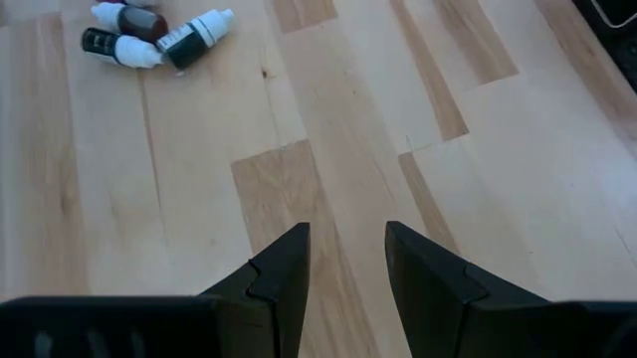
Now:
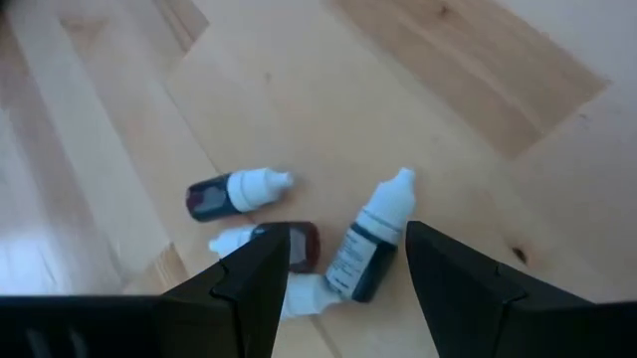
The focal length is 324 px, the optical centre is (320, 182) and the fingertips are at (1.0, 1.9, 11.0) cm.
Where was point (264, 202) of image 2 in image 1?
out of view
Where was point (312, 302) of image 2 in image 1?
[142, 53]
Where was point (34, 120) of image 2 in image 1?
out of view
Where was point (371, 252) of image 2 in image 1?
[189, 32]
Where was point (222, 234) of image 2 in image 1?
[101, 3]
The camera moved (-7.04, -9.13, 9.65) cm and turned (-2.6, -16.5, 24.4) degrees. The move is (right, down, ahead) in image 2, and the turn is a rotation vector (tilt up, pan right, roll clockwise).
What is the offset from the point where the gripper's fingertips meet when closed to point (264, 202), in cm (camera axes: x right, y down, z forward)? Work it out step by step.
Match in image 1: out of view, so can't triangulate
Depth ≈ 13.6 cm
Right of the camera = (x - centre x) · depth / focal length = (264 - 320) · 13.6 / 324 = -2.4 cm
Down from the camera = (y - centre y) · depth / focal length = (202 - 182) · 13.6 / 324 = 0.8 cm
From the fingertips = (right, down, depth) - fingertips = (-2.4, 0.8, 13.6) - (1.0, 1.9, 11.0) = (-3.4, -1.1, 2.6) cm
Is that point where the fingertips would close? no
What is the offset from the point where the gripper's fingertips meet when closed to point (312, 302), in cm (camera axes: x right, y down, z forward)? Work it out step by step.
Match in image 1: (142, 53)
Lens distortion: small
With the camera's turn undone = (142, 53) rotated by (2.6, 16.5, -24.4) degrees = (211, 111)
Disparity in y = 111 - 302 = -191 px
Pixels from centre = 111 - 182 = -71 px
Depth = (focal length · move down - pixels from centre · move ahead) / disparity = (324 · (-9.13) - (-71) · 9.65) / (-191) = (-2958.12 - (-685.15)) / (-191) = -2272.97 / (-191) = 11.9 cm
Right of the camera = (x - centre x) · depth / focal length = (312 - 320) · 11.9 / 324 = -0.3 cm
Down from the camera = (y - centre y) · depth / focal length = (302 - 182) · 11.9 / 324 = 4.4 cm
From the fingertips = (right, down, depth) - fingertips = (-0.3, 4.4, 11.9) - (1.0, 1.9, 11.0) = (-1.3, 2.5, 0.9) cm
Is that point where the fingertips would close? no
